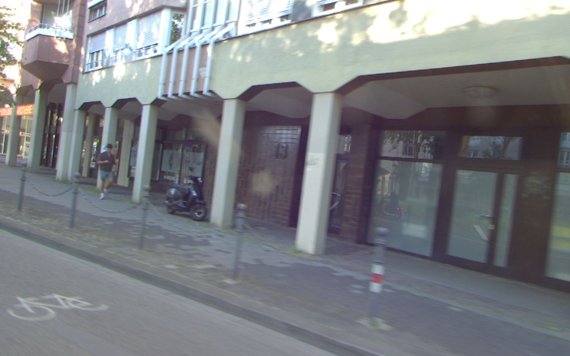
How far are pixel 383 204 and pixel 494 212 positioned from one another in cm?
272

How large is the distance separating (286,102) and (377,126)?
2.44 meters

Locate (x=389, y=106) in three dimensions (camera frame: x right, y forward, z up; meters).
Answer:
(2.33, 9.28, 1.51)

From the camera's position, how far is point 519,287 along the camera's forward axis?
7.31m

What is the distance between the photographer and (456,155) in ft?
29.8

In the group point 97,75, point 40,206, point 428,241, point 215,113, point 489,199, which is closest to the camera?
point 489,199

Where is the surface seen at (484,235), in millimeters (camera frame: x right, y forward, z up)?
(4077, 8349, -1137)

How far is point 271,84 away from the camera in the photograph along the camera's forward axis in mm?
9636

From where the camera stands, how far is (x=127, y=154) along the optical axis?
20.9 m

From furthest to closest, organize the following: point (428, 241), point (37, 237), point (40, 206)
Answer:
point (40, 206), point (428, 241), point (37, 237)

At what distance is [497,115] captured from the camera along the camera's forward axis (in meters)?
8.56

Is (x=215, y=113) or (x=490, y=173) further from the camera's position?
(x=215, y=113)

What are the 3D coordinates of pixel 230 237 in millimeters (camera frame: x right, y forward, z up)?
(-1188, 9511, -1285)

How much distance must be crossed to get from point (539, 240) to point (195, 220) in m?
8.16

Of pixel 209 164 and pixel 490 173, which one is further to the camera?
pixel 209 164

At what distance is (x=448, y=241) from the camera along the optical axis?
9.02 meters

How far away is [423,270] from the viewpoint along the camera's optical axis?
790 centimetres

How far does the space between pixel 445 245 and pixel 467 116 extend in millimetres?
2745

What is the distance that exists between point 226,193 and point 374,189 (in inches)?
147

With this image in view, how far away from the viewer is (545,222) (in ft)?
25.3

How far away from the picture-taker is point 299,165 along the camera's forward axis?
12.3m

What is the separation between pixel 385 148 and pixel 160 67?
7.48 metres

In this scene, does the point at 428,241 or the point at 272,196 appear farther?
the point at 272,196
